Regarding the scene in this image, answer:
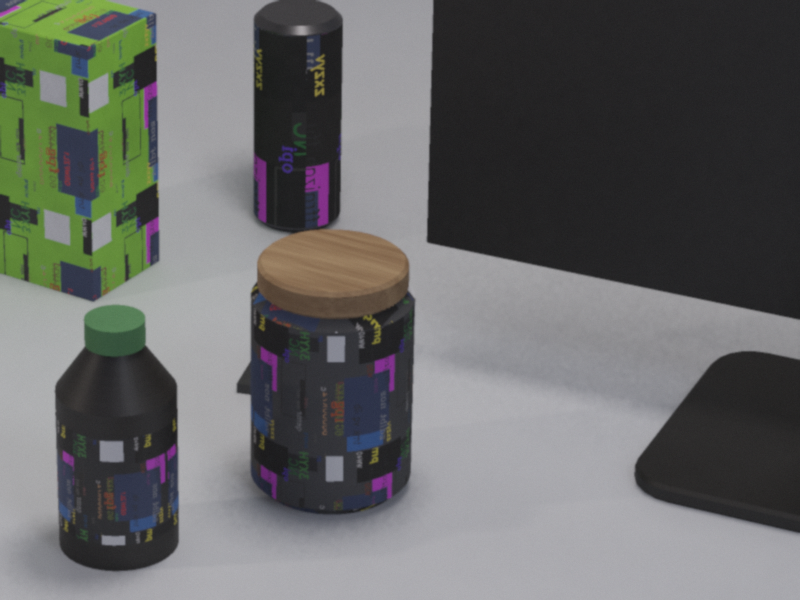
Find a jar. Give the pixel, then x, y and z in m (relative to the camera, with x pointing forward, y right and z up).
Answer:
[331,371], at (1.597, -0.034, -0.036)

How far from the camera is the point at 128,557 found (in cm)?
158.4

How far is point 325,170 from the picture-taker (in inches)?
75.84

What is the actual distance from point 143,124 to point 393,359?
12.16 inches

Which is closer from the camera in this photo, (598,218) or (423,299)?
(598,218)

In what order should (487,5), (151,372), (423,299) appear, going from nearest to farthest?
(151,372)
(487,5)
(423,299)

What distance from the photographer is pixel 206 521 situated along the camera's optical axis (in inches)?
64.25

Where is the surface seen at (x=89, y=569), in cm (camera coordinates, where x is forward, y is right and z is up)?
(158.8, -15.3, -13.3)

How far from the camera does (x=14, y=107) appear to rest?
71.93 inches

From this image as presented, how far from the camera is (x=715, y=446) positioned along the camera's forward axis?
169.3 cm

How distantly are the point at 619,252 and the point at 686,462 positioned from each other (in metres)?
0.118

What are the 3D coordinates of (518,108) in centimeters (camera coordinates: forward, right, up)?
(169.2, 6.2, 10.1)

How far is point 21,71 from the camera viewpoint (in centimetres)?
181.4

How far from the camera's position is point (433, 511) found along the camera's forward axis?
1.646m

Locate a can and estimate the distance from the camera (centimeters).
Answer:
(297, 115), 190.3 centimeters

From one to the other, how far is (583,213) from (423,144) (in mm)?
377

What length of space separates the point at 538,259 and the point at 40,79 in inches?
12.08

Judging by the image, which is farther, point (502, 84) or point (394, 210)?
point (394, 210)

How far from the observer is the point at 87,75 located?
1.789m
